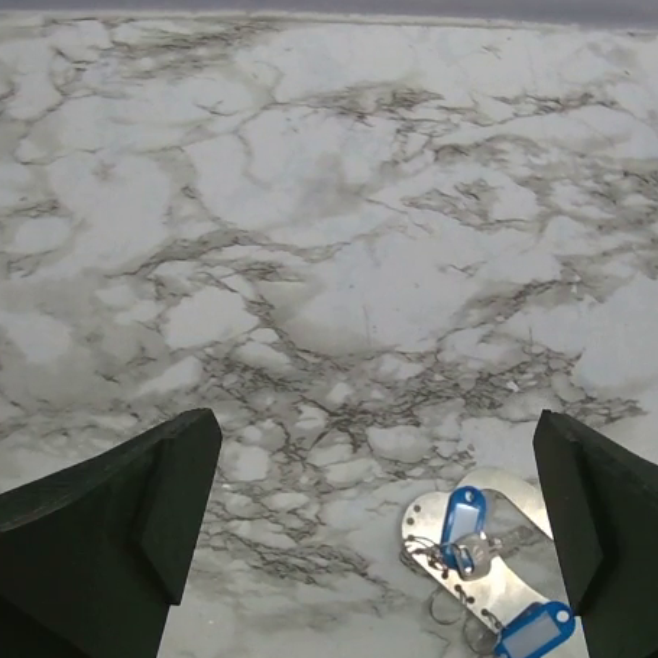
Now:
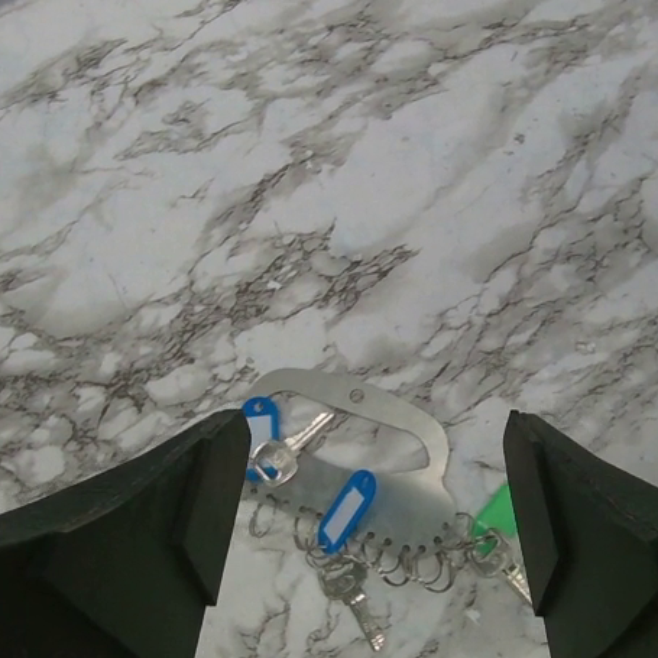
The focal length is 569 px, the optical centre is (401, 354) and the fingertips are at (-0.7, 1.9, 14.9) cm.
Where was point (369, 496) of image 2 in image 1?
[566, 633]
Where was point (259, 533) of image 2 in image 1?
[438, 619]
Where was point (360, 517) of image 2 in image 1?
[550, 649]
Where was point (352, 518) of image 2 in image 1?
[541, 646]
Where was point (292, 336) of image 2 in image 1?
[516, 441]
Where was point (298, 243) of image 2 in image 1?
[545, 357]
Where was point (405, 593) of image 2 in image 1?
out of view
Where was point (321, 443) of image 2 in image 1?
[513, 553]
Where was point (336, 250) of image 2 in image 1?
[576, 379]
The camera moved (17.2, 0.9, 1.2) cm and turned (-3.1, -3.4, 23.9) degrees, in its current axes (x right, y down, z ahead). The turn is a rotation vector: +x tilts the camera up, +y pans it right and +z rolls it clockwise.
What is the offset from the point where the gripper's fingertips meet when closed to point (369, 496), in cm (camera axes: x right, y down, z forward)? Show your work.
Same point in image 1: (566, 633)
Lens distortion: small
With the camera's turn undone = (566, 633) rotated by (3.1, 3.4, -23.9) degrees = (692, 506)
Disparity in x = 692 - 369 = 323 px
Pixels from centre = 692 - 401 = 291 px
Depth = (focal length · move right - pixels from centre · move ahead) / disparity = (569 · 17.2 - 291 · 1.2) / 323 = (9786.8 - 349.2) / 323 = 9437.6 / 323 = 29.2 cm
Right of the camera = (x - centre x) · depth / focal length = (369 - 401) · 29.2 / 569 = -1.6 cm
Down from the camera = (y - centre y) · depth / focal length = (496 - 354) · 29.2 / 569 = 7.3 cm
Offset = (right, down, depth) - fingertips = (-1.6, 7.3, 29.2) - (-0.7, 1.9, 14.9) = (-0.9, 5.4, 14.3) cm
Between the fingers? no
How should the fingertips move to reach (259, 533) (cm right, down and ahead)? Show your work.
Same point in image 1: (438, 619)
Lens distortion: small
With the camera's turn undone = (438, 619) rotated by (3.1, 3.4, -23.9) degrees = (567, 542)
Disparity in x = 567 - 259 = 308 px
Pixels from centre = 567 - 401 = 166 px
Depth = (focal length · move right - pixels from centre · move ahead) / disparity = (569 · 17.2 - 166 · 1.2) / 308 = (9786.8 - 199.2) / 308 = 9587.6 / 308 = 31.1 cm
Right of the camera = (x - centre x) · depth / focal length = (259 - 401) · 31.1 / 569 = -7.8 cm
Down from the camera = (y - centre y) · depth / focal length = (533 - 354) · 31.1 / 569 = 9.8 cm
Offset = (right, down, depth) - fingertips = (-7.8, 9.8, 31.1) - (-0.7, 1.9, 14.9) = (-7.1, 7.9, 16.2) cm
Between the fingers? no
